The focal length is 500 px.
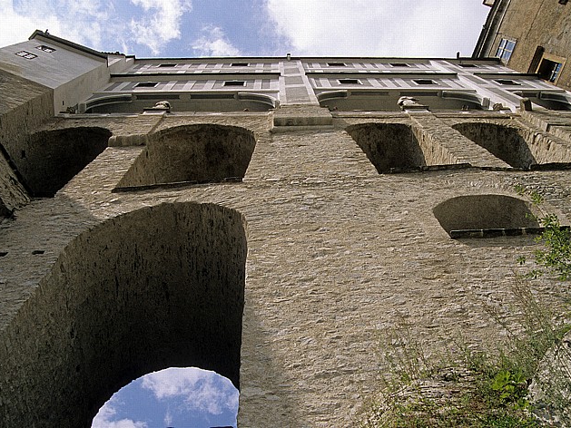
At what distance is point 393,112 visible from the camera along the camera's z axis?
13.4m

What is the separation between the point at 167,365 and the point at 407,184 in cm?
515

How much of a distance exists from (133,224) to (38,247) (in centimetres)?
145

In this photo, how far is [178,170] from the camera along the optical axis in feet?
39.4

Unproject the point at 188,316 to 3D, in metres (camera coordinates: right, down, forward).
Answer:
(-1.61, 1.69, 8.26)

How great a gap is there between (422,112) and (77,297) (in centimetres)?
995

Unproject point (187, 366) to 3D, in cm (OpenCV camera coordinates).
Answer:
(-175, 274, 892)

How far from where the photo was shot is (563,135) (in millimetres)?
11269

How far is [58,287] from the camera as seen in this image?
6.04m

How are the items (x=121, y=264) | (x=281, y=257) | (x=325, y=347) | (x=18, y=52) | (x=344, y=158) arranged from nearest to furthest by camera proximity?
(x=325, y=347) → (x=281, y=257) → (x=121, y=264) → (x=344, y=158) → (x=18, y=52)

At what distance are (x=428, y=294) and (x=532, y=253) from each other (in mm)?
1798

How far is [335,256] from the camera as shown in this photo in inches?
237

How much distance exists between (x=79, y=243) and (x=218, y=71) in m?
14.8

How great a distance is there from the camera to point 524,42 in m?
21.7

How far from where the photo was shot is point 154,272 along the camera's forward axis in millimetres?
7806

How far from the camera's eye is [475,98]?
17.1 meters

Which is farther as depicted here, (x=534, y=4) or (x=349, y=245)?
(x=534, y=4)

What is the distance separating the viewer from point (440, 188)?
7986 millimetres

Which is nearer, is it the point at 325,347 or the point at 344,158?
the point at 325,347

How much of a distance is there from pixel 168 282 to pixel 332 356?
4.18 meters

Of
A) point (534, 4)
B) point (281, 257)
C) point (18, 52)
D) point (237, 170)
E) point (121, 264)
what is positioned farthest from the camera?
point (534, 4)

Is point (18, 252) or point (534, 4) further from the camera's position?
point (534, 4)

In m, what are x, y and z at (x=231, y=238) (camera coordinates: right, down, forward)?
(-0.82, 0.38, 7.59)
